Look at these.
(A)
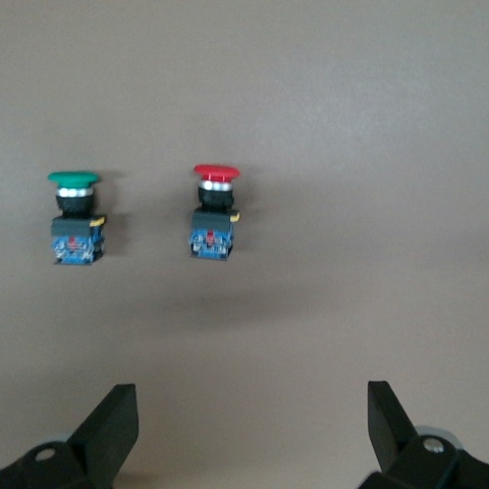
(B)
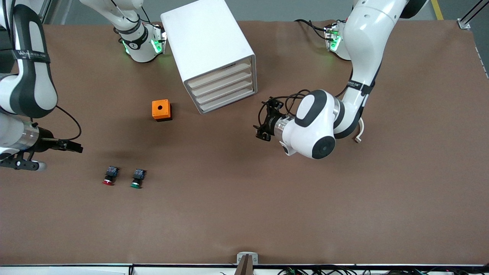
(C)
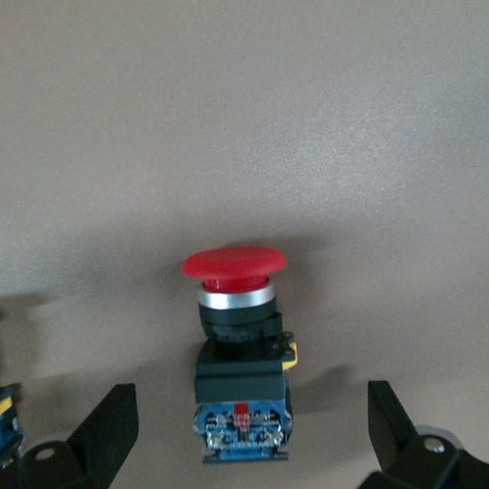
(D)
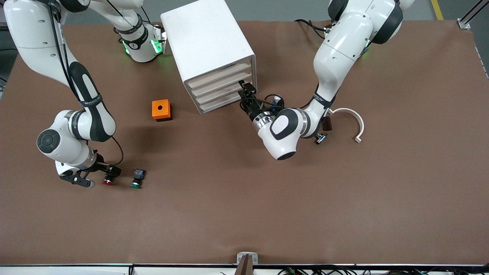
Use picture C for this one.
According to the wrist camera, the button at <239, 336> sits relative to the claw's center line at 28 millimeters up.
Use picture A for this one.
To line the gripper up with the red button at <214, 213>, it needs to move 42 millimeters left.
